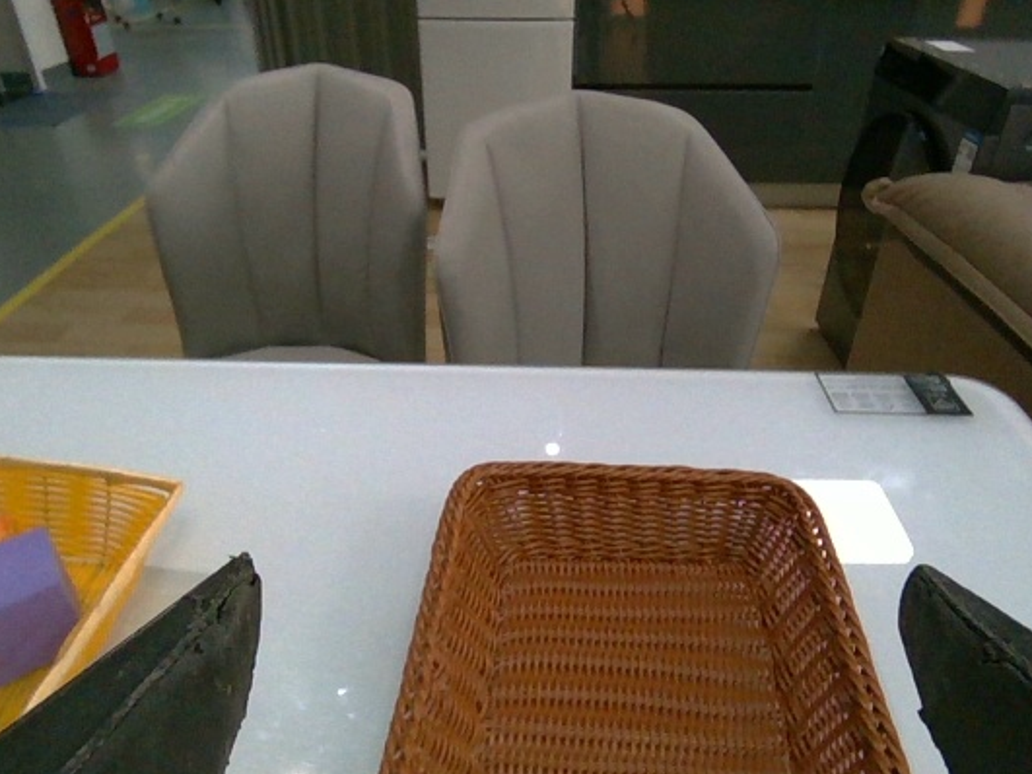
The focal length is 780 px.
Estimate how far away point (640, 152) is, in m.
1.015
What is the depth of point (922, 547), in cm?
58.7
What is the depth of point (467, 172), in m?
0.989
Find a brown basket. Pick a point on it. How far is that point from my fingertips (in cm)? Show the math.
Where the fingertips would meet: pixel (578, 586), depth ~ 10.0 cm
Brown basket: pixel (640, 685), depth ~ 47.0 cm
Forward = object depth - fingertip depth = 47.0 - 10.0 = 37.0 cm
Right of the fingertips ~ 6.7 cm
Down from the fingertips ~ 14.4 cm
Total distance = sqrt(forward**2 + right**2 + down**2) = sqrt(37.0**2 + 6.7**2 + 14.4**2) = 40.3 cm
